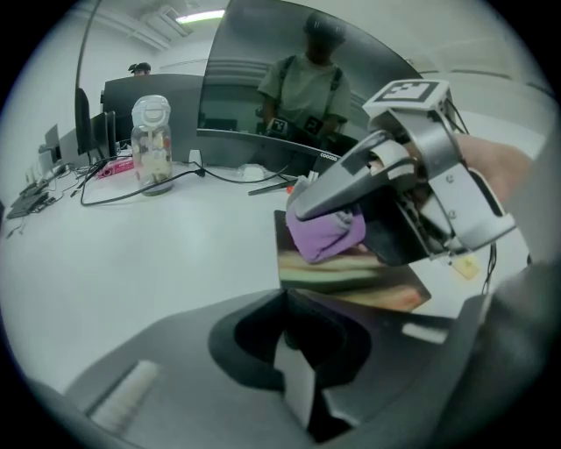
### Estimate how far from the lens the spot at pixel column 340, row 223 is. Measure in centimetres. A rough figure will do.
11 cm

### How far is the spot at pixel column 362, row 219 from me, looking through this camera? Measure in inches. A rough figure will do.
4 in

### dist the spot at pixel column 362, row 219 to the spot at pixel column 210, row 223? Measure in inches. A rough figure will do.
7 in

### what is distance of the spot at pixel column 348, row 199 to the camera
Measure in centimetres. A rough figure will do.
10 cm

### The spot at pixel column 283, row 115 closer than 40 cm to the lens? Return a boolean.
true

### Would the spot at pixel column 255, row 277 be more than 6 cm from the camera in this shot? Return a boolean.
true

